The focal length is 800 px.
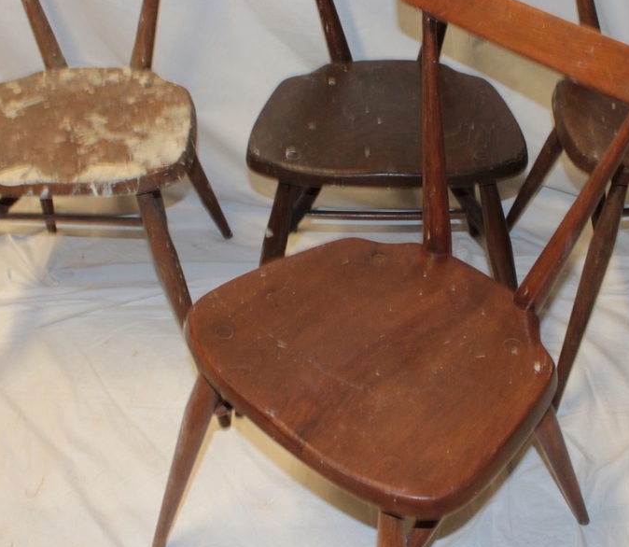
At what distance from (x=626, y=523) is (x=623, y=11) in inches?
35.4

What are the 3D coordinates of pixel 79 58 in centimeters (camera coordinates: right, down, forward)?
(-46, -42, 159)

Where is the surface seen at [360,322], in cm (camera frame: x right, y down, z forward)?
(5, 6, 93)

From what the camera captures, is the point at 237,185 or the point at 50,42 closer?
the point at 50,42

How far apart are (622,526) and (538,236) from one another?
2.20 feet

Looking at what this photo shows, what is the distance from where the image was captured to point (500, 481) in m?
1.20

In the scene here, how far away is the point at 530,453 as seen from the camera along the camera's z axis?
124cm

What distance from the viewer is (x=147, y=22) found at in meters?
1.33

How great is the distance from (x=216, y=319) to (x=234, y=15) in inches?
31.5

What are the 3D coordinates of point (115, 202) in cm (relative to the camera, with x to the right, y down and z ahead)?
(-43, -16, 176)

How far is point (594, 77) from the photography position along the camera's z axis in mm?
776

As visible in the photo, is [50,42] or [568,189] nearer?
[50,42]

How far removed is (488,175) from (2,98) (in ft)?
2.54

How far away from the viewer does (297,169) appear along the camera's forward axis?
1107 millimetres

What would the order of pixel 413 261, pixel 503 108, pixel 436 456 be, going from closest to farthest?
pixel 436 456
pixel 413 261
pixel 503 108

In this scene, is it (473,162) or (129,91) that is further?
(129,91)

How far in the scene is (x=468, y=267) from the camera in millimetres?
1019

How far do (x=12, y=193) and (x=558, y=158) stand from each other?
0.97m

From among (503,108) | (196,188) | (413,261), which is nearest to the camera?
(413,261)

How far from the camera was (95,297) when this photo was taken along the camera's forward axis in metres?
1.53

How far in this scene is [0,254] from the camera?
164 centimetres

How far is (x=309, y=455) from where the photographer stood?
0.80 metres

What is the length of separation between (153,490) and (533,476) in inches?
22.1
